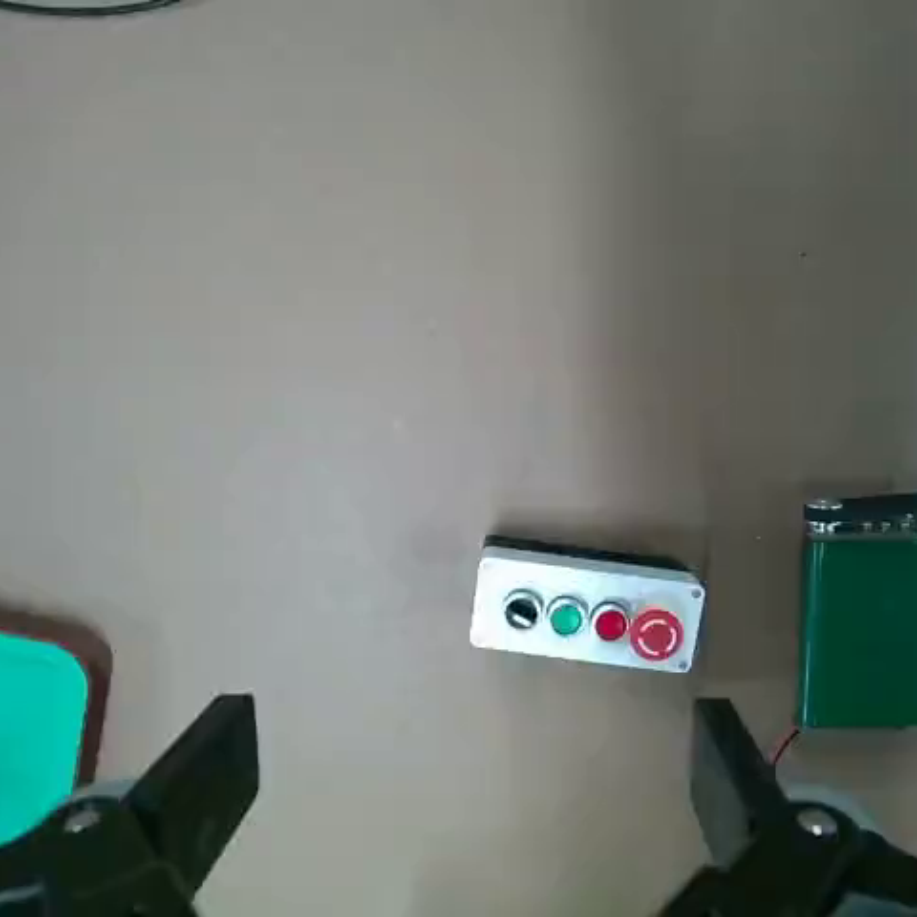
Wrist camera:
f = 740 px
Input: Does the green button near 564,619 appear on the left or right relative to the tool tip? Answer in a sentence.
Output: To reach the green button near 564,619, the hand has to go right.
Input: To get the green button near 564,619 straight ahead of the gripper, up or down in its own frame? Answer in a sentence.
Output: For pointing at the green button near 564,619, the required vertical shift in the end effector's frame is down.
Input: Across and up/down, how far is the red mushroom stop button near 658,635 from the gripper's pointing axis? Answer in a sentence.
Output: The alignment correction needed for the red mushroom stop button near 658,635 in the tool frame is 10.3 cm to the right and 11.8 cm down.
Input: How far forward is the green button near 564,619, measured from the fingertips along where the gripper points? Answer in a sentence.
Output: Moving straight along its axis, the tool tip reaches the level of the green button near 564,619 after 38.1 cm.
